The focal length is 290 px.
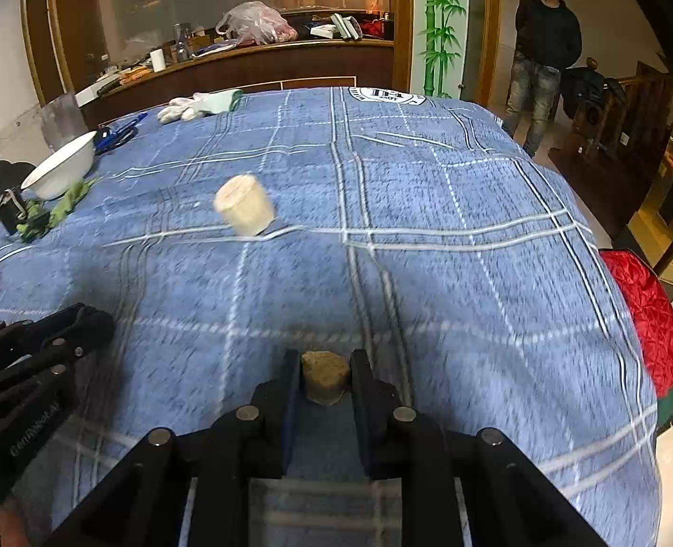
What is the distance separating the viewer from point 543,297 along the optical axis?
0.466 ft

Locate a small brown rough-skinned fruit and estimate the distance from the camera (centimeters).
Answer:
(325, 374), 11.0 centimeters

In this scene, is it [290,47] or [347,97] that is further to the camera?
[290,47]

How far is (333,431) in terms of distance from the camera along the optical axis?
107mm

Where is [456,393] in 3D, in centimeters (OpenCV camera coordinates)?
(5.0, 4.8, 10.5)

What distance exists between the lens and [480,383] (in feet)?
0.336

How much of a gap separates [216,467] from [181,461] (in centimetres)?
1.5

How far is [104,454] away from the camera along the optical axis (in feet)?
0.287

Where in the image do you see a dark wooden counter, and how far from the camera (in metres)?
(251, 65), 0.613 metres

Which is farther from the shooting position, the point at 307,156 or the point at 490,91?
the point at 490,91

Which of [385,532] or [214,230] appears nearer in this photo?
[385,532]

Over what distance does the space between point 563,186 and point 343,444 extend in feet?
0.853

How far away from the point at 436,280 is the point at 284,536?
0.147 metres

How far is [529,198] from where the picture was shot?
183 mm

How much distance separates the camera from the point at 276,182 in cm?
22.2

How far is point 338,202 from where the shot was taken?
0.206 metres

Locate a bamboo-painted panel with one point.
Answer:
(440, 31)

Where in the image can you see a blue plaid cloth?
(445, 268)

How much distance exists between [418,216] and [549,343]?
4.75 inches

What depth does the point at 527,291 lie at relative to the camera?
0.485 feet

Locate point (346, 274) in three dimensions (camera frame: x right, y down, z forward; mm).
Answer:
(5, 1, 154)
